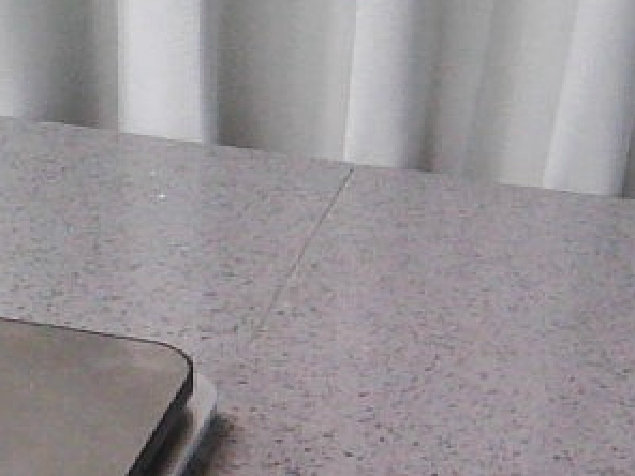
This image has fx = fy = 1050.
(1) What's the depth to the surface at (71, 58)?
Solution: Approx. 73.7 cm.
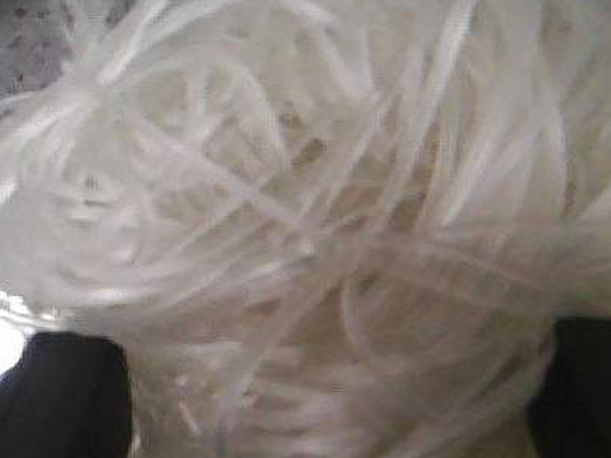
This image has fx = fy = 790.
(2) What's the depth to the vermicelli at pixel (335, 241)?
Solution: Approx. 11.2 cm.
